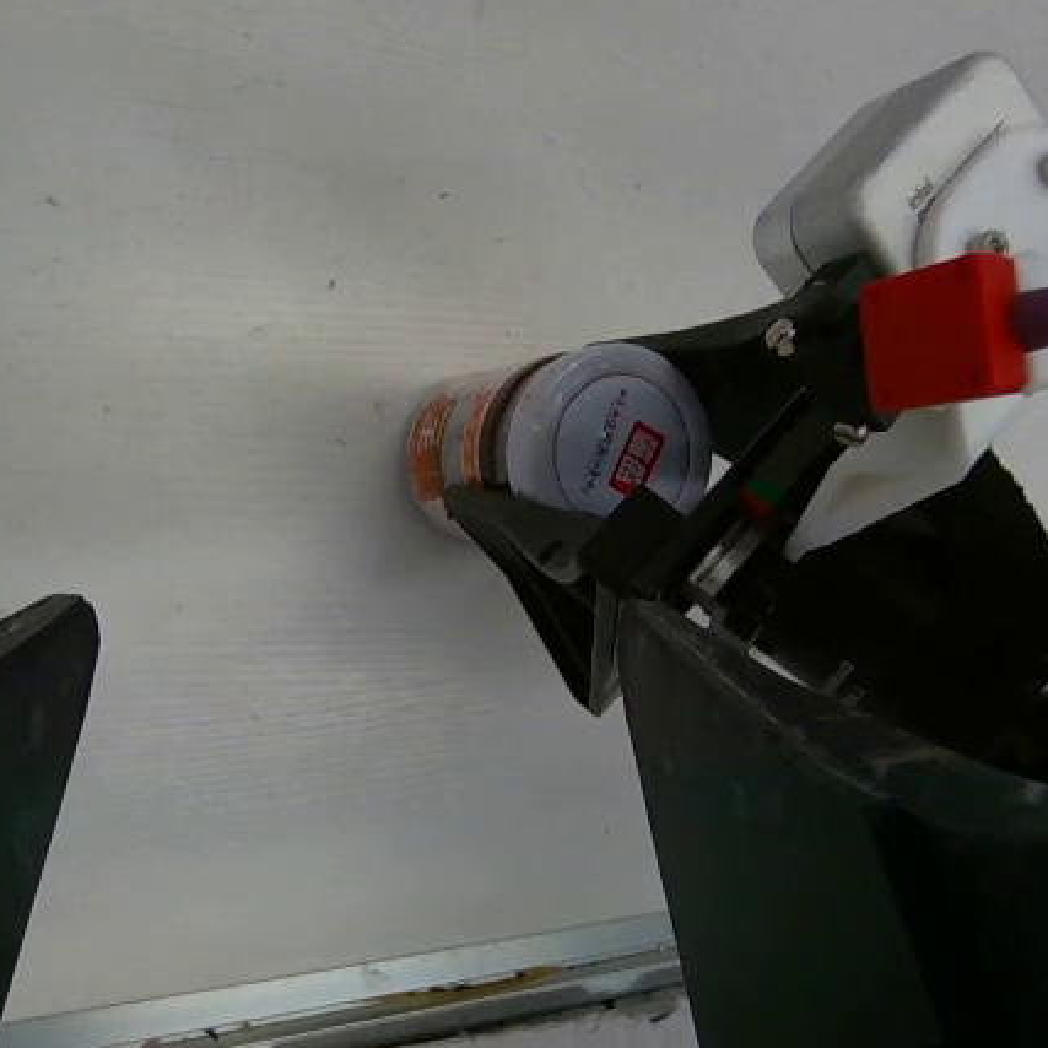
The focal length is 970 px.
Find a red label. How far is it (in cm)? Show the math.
Location: (641, 450)
Opposite edges: (620, 492), (652, 428)
Apparent size = sqrt((652 - 620)^2 + (492 - 428)^2) = 72 px
Actual size ≈ 2.0 cm
Distance from the camera = focal length * actual size / apparent size = 970 * 2.0 / 72 = 26.9 cm
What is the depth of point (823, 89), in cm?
40.5
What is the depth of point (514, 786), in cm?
36.8
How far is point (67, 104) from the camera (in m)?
0.306
